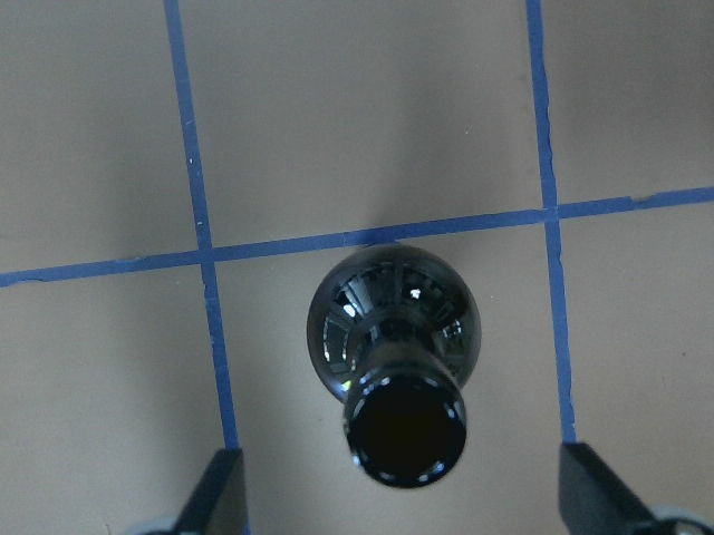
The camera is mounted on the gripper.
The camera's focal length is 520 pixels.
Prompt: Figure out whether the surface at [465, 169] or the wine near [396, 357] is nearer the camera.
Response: The wine near [396, 357].

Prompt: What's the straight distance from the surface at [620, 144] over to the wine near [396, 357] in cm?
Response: 29.5 cm.

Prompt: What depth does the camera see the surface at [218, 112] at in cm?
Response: 35.5 cm.

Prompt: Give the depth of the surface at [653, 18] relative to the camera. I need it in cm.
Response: 33.8 cm.

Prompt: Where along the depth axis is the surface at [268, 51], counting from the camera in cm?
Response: 35.0 cm.

